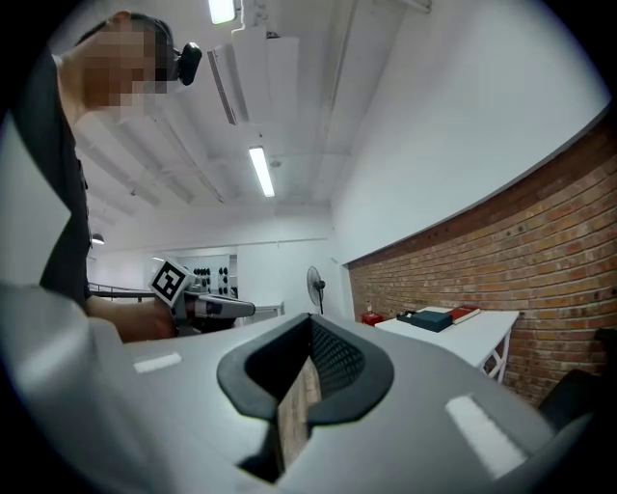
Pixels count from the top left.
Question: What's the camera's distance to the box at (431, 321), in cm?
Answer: Approx. 64.2cm.

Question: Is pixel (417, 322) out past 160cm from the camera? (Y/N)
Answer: N.

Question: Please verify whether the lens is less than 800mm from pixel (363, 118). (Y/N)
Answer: N.

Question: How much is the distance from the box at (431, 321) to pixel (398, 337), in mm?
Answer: Approx. 963mm.

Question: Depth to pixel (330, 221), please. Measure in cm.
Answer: Approx. 369.9cm.

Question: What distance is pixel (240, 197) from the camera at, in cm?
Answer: Approx. 358.4cm.

